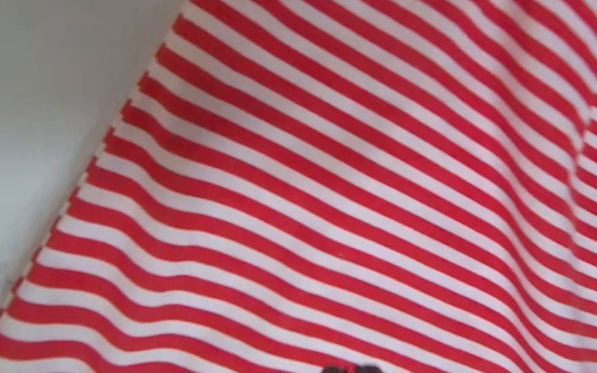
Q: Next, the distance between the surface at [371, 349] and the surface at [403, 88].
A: 9.2cm
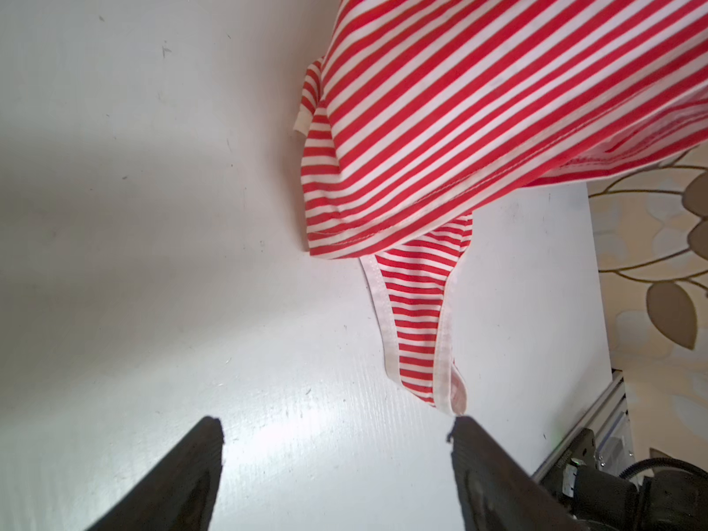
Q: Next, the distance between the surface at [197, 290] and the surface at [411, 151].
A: 13.2cm
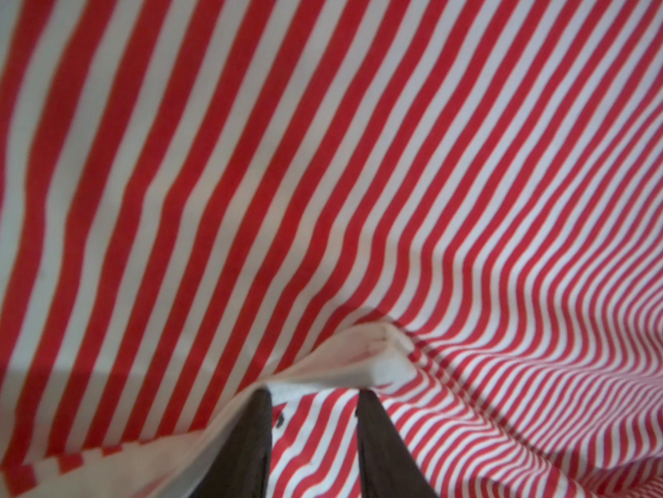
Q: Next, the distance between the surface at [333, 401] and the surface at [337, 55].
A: 11.5cm
